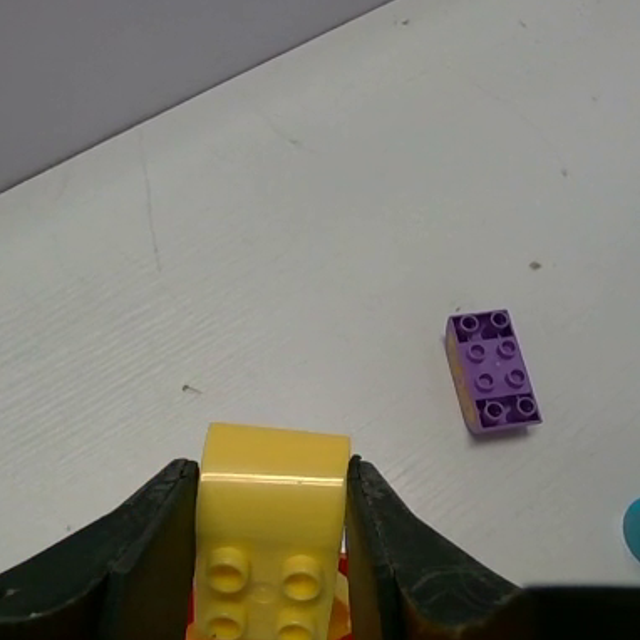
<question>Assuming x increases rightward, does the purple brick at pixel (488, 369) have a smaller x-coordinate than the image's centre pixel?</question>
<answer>No.</answer>
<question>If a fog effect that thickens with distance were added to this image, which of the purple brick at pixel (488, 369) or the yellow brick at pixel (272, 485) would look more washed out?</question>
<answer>The purple brick.</answer>
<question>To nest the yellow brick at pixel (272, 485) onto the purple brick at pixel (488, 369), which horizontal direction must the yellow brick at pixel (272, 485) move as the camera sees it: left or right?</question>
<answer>Right.</answer>
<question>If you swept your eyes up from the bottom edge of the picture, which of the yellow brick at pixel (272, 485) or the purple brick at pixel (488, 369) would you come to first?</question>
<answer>The yellow brick.</answer>
